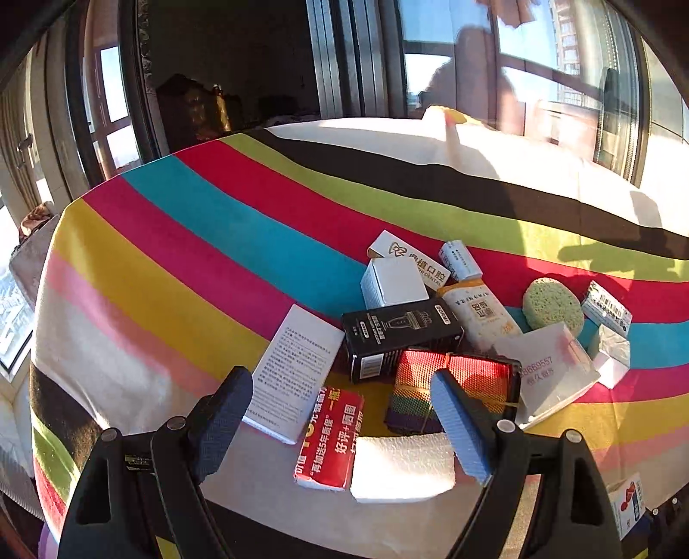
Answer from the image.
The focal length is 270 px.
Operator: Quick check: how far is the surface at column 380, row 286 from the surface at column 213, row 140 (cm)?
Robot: 24.9cm
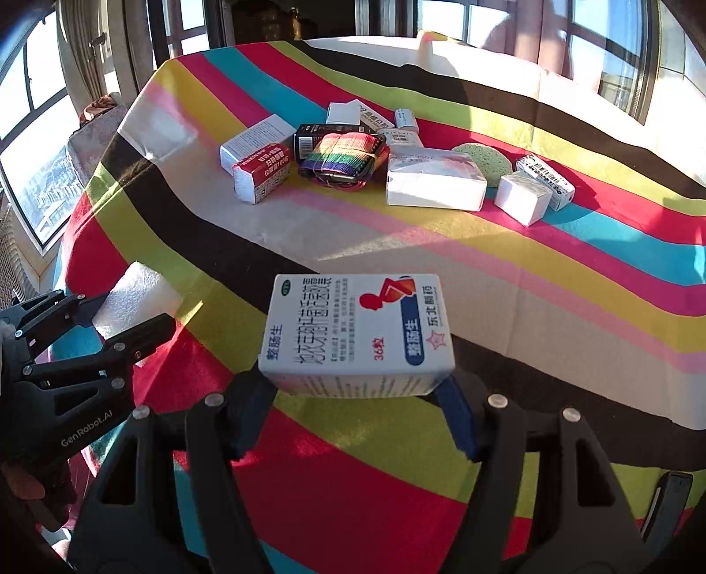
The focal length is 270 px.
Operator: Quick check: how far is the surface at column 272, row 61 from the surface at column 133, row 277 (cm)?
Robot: 39.0cm
